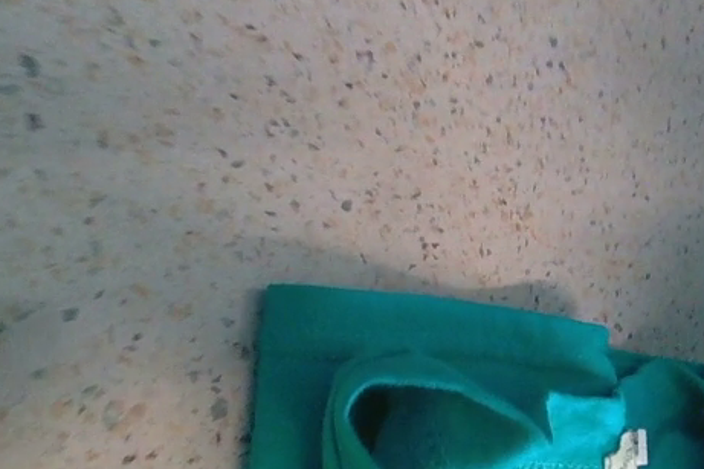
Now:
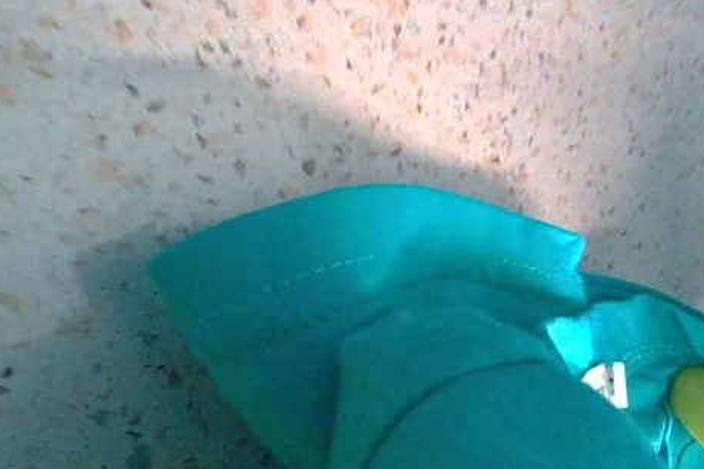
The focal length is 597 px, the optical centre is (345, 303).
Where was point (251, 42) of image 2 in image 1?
[305, 118]
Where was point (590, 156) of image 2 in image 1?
[593, 199]
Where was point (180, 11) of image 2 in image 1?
[256, 100]
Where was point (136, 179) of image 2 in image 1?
[223, 212]
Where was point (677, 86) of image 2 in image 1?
[683, 139]
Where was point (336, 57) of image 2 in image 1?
[368, 126]
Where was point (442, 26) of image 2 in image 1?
[454, 100]
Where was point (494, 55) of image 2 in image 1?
[499, 120]
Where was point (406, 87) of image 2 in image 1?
[424, 147]
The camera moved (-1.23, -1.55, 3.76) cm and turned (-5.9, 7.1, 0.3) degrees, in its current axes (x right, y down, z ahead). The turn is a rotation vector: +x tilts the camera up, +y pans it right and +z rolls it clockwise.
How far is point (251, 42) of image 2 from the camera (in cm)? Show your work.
Same point in image 1: (305, 118)
Lens distortion: small
Without the rotation = (305, 118) rotated by (5.9, -7.1, -0.3) degrees = (225, 45)
Parallax in x = 225 − 251 = -26 px
Pixels from centre = 225 − 345 = -120 px
Depth = (focal length × move right − pixels from centre × move ahead) / parallax = (597 × (-1.23) − (-120) × 3.76) / (-26) = (-734.31 − (-451.2)) / (-26) = -283.11 / (-26) = 10.9 cm
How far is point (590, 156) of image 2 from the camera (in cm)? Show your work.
Same point in image 1: (593, 199)
Lens distortion: small
Without the rotation = (593, 199) rotated by (5.9, -7.1, -0.3) degrees = (514, 139)
Parallax in x = 514 − 590 = -76 px
Pixels from centre = 514 − 345 = 169 px
Depth = (focal length × move right − pixels from centre × move ahead) / parallax = (597 × (-1.23) − 169 × 3.76) / (-76) = (-734.31 − 635.44) / (-76) = -1369.75 / (-76) = 18.0 cm
